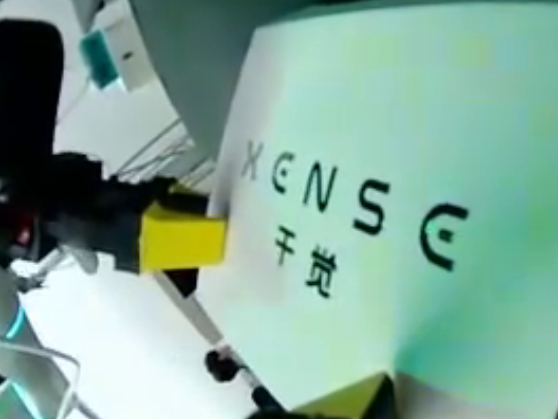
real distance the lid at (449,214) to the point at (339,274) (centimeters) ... 4.3
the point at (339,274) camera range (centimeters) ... 12.6
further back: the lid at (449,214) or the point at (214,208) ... point at (214,208)
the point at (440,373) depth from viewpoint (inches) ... 3.7
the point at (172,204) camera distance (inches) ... 8.5
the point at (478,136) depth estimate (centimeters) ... 8.7
